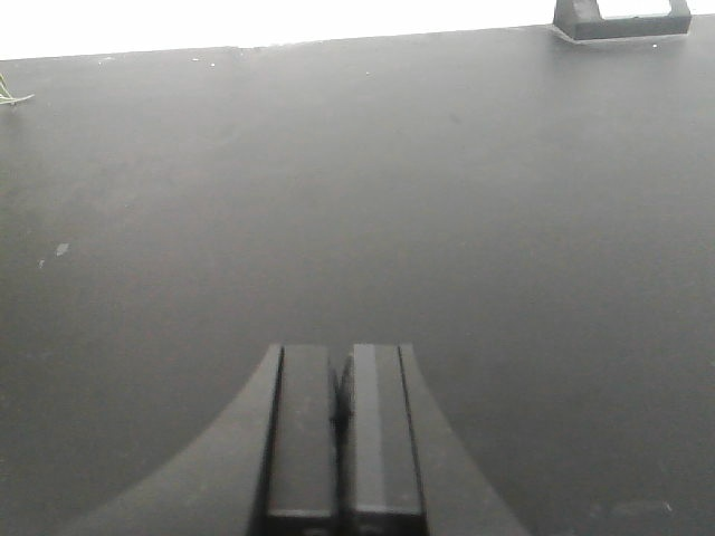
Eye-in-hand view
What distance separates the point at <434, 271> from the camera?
35.0 centimetres
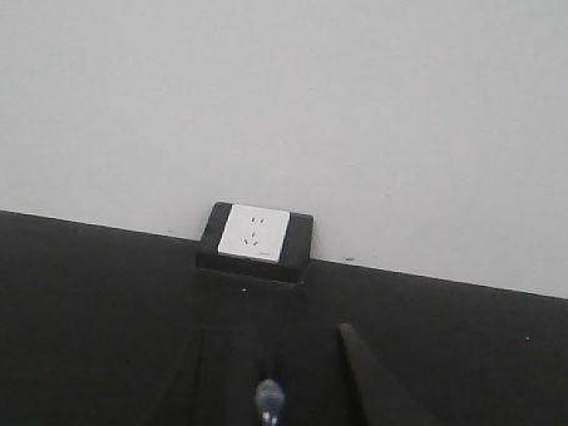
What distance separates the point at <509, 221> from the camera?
83.4 centimetres
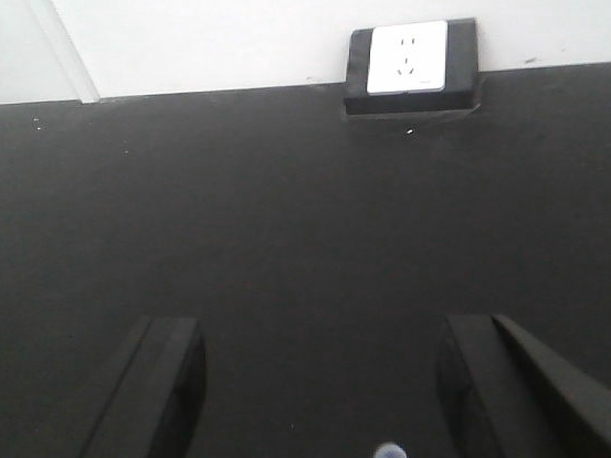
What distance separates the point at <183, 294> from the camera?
46.4 centimetres
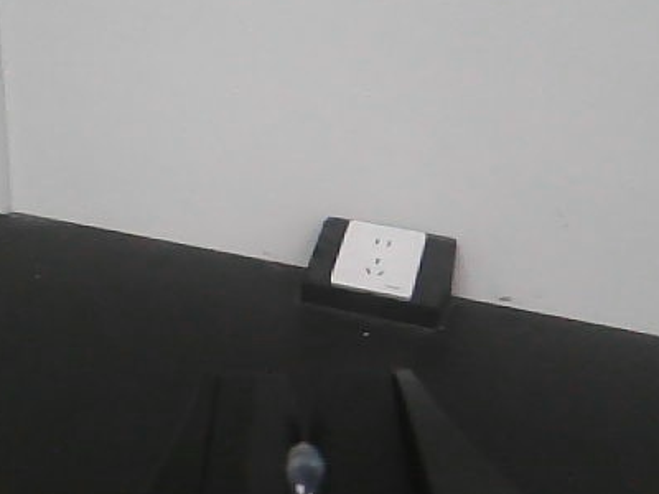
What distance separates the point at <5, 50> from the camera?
94.4 centimetres
